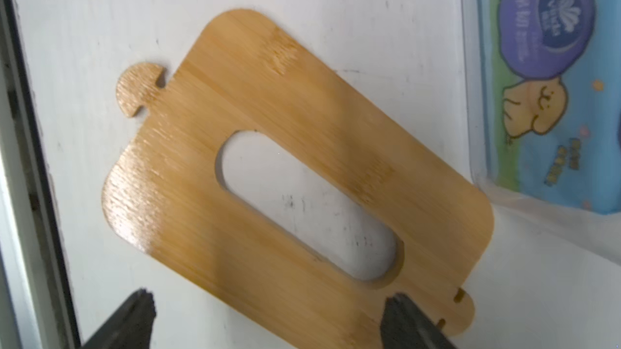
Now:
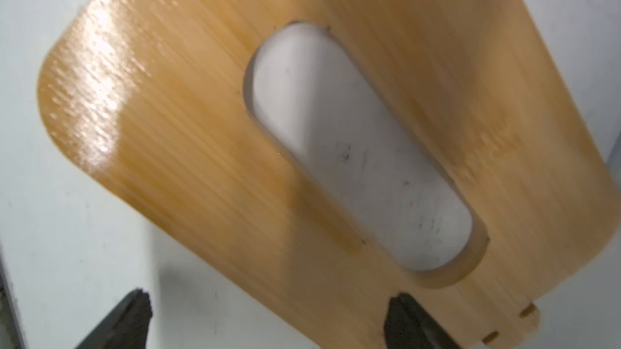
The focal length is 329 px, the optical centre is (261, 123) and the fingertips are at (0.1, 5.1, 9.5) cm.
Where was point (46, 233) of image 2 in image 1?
[107, 295]
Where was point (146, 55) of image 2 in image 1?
[159, 166]
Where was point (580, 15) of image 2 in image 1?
[404, 90]
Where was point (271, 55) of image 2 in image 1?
[228, 151]
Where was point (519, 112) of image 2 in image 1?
[384, 152]
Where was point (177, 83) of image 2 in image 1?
[178, 178]
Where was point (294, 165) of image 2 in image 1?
[258, 216]
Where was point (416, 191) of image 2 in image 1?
[345, 218]
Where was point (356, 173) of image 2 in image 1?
[300, 213]
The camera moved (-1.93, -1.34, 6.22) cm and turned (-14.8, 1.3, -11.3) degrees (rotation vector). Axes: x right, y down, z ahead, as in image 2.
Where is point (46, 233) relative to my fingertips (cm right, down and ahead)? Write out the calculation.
Same point in image 1: (107, 295)
Lens distortion: small, but non-square pixels can throw off triangulation
Estimated depth ≈ 10.1 cm
Right of the camera ≈ -6.6 cm
Down from the camera ≈ 3.1 cm
Offset = (right, down, depth) − fingertips = (-6.6, 3.1, 10.1) − (0.1, 5.1, 9.5) = (-6.7, -2.0, 0.6) cm
If I closed now, would that point be between the fingertips? no
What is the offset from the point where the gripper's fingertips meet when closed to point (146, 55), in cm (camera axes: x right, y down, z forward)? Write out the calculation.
Same point in image 1: (159, 166)
Lens distortion: small
Corrected for the turn = (159, 166) rotated by (14.8, -1.3, 11.3) degrees = (152, 59)
Shift in x = 152 − 146 = 6 px, too small to triangulate
Estimated depth ≈ 8.0 cm
Right of the camera ≈ -2.8 cm
Down from the camera ≈ -1.5 cm
Offset = (right, down, depth) − fingertips = (-2.8, -1.5, 8.0) − (0.1, 5.1, 9.5) = (-2.9, -6.6, -1.5) cm
If I closed now, would that point be between the fingertips? no
